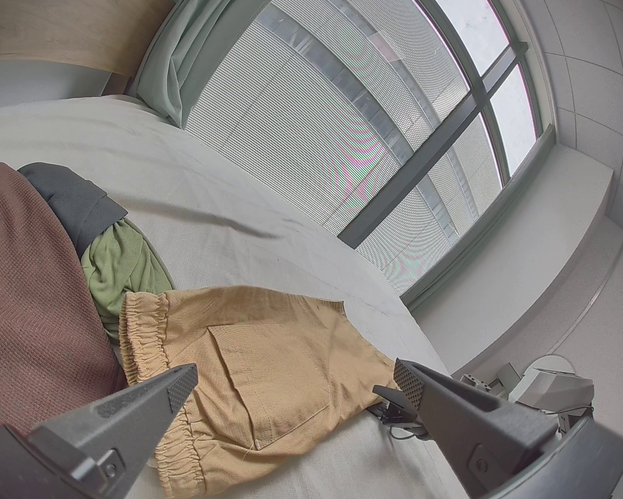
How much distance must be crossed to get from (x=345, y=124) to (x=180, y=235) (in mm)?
1095

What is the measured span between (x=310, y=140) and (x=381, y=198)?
1.919 ft

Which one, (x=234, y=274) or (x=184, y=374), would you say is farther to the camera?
(x=234, y=274)

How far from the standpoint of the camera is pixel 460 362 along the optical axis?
139.6 cm

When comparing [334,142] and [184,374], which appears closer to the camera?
[184,374]

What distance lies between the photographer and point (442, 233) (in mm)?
1582

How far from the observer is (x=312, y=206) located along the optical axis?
130.6 centimetres

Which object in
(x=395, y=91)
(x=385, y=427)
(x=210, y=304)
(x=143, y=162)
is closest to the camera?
(x=210, y=304)

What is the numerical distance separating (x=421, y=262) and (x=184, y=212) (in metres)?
1.802

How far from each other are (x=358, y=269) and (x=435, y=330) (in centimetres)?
121.4

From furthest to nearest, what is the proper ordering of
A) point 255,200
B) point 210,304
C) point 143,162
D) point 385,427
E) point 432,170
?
point 432,170 → point 255,200 → point 143,162 → point 385,427 → point 210,304

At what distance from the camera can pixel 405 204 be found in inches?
53.58

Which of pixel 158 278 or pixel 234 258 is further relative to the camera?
pixel 234 258

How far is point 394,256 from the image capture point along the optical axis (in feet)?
5.195

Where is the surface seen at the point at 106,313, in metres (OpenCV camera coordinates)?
(-0.180, 0.055, 0.128)

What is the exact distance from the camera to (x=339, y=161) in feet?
3.856

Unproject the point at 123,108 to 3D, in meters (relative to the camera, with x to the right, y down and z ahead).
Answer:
(-0.626, -0.497, 0.466)

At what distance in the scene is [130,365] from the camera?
0.100 metres

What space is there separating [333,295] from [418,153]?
1.178 meters

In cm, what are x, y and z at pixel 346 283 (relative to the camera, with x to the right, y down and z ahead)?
(12.9, 12.3, 75.1)

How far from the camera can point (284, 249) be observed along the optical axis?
56.6cm

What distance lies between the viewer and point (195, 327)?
0.166 metres

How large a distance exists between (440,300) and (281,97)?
6.491 ft
